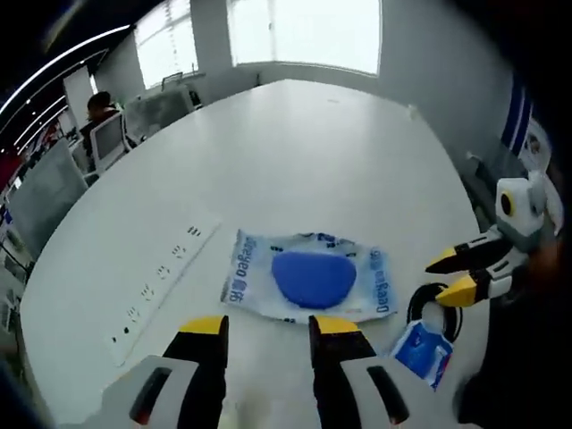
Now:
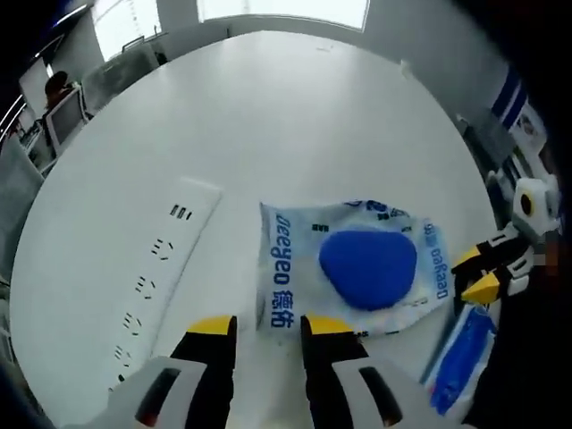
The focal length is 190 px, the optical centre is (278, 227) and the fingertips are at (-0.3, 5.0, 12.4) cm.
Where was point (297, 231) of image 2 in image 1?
[260, 250]
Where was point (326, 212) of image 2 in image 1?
[284, 239]
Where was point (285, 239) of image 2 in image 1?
[248, 251]
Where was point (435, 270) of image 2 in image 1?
[376, 288]
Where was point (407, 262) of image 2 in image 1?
[344, 279]
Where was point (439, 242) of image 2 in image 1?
[384, 266]
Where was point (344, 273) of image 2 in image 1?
[289, 279]
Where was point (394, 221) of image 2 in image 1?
[340, 248]
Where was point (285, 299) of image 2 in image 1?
[241, 296]
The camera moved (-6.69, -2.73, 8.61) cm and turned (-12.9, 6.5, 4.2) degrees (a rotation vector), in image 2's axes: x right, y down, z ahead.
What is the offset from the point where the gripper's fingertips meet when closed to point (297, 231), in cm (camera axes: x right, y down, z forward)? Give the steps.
Same point in image 1: (260, 250)
Lens distortion: small
With the camera's turn undone = (260, 250) rotated by (12.9, -6.5, -4.2) degrees = (238, 209)
Shift in x = 238 − 297 = -59 px
Pixels from centre = 238 − 278 = -40 px
Depth = (focal length × move right − pixels from centre × move ahead) ÷ shift = (190 × (-6.69) − (-40) × 8.61) ÷ (-59) = (-1271.1 − (-344.4)) ÷ (-59) = -926.7 ÷ (-59) = 15.7 cm
Right of the camera = (x − centre x) × depth ÷ focal length = (297 − 278) × 15.7 ÷ 190 = 1.6 cm
Down from the camera = (y − centre y) × depth ÷ focal length = (231 − 227) × 15.7 ÷ 190 = 0.3 cm
From the fingertips = (right, down, depth) − fingertips = (1.6, 0.3, 15.7) − (-0.3, 5.0, 12.4) = (1.9, -4.7, 3.3) cm
Between the fingers? no
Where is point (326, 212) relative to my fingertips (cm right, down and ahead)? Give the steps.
Same point in image 1: (284, 239)
Lens distortion: small
With the camera's turn undone = (284, 239) rotated by (12.9, -6.5, -4.2) degrees = (262, 196)
Shift in x = 262 − 326 = -64 px
Pixels from centre = 262 − 278 = -16 px
Depth = (focal length × move right − pixels from centre × move ahead) ÷ shift = (190 × (-6.69) − (-16) × 8.61) ÷ (-64) = (-1271.1 − (-137.76)) ÷ (-64) = -1133.34 ÷ (-64) = 17.7 cm
Right of the camera = (x − centre x) × depth ÷ focal length = (326 − 278) × 17.7 ÷ 190 = 4.5 cm
Down from the camera = (y − centre y) × depth ÷ focal length = (212 − 227) × 17.7 ÷ 190 = -1.4 cm
From the fingertips = (right, down, depth) − fingertips = (4.5, -1.4, 17.7) − (-0.3, 5.0, 12.4) = (4.8, -6.4, 5.3) cm
Between the fingers? no
